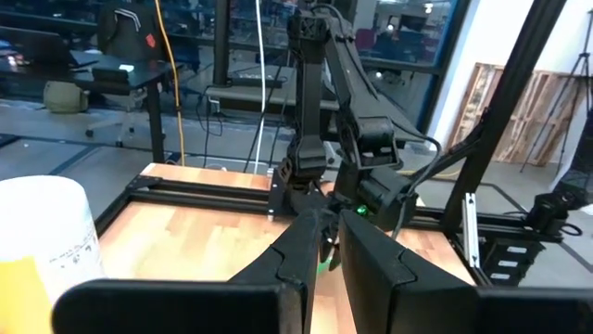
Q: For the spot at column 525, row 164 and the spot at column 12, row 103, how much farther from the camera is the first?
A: 0.63 metres
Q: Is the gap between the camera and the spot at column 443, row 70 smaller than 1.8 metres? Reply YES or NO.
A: NO
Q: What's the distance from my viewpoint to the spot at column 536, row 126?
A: 3.44 metres
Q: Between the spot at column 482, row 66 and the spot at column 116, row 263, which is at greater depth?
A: the spot at column 482, row 66
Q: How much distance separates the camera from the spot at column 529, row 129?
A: 3.45 metres
